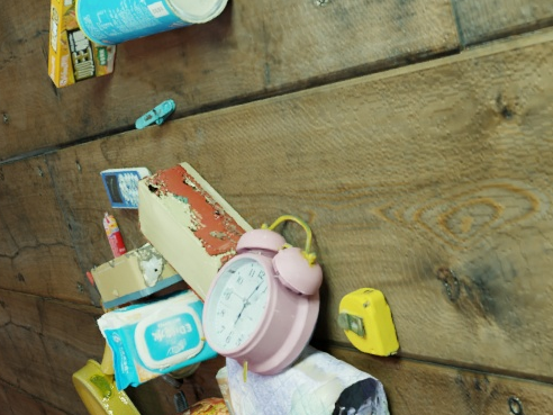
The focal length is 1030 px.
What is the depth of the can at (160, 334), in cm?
134.3
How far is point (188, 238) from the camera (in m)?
1.076
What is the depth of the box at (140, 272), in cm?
126.8
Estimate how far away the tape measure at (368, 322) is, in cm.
91.8
